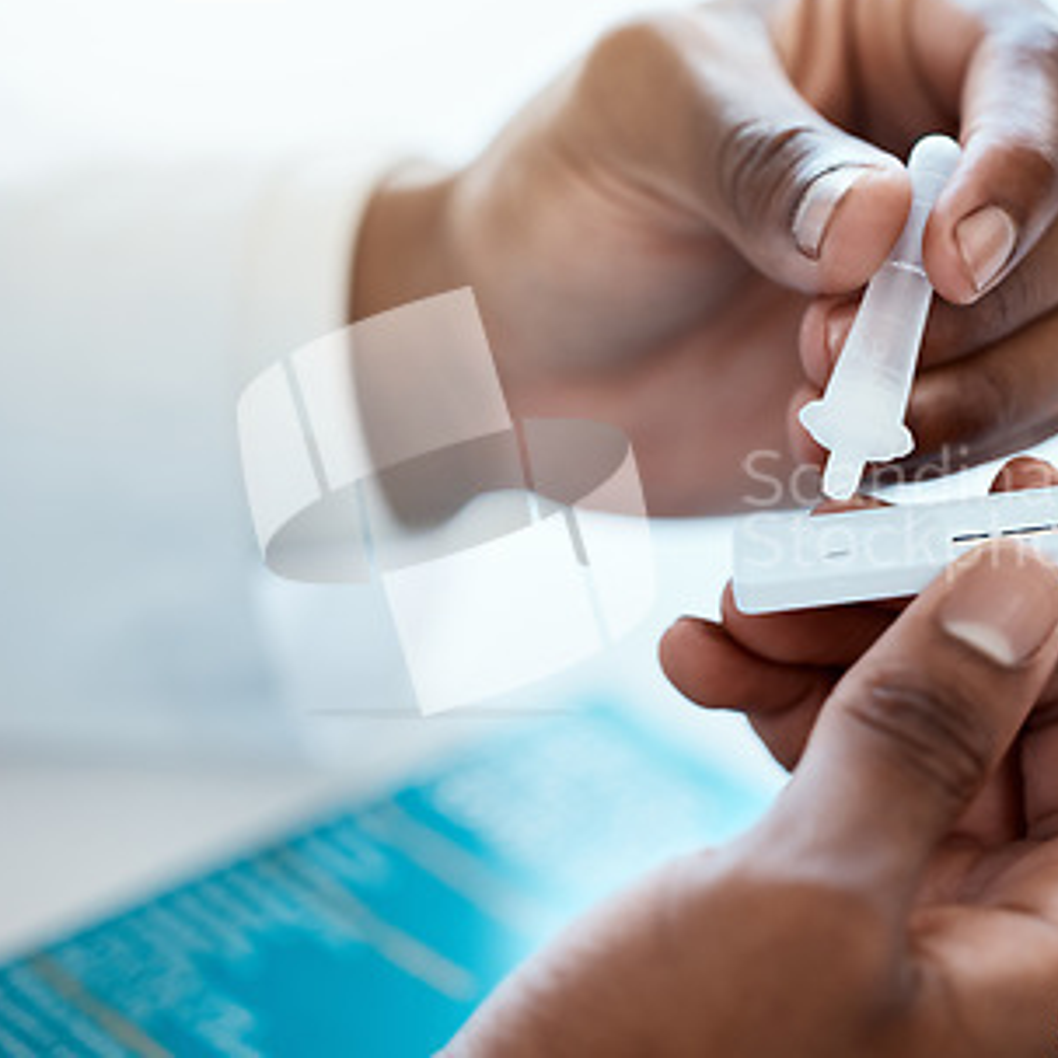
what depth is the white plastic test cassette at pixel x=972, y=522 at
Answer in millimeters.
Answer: 337 mm
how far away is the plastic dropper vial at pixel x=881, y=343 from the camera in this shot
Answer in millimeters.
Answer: 356 mm
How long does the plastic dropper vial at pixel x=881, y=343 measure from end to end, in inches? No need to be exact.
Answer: 2 in
